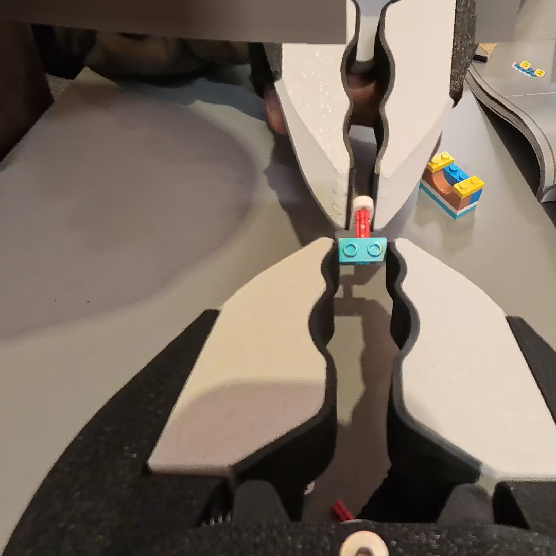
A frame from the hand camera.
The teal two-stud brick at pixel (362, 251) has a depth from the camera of 14 cm.
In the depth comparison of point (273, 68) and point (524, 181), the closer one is point (273, 68).
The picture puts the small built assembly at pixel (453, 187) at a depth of 21 cm.
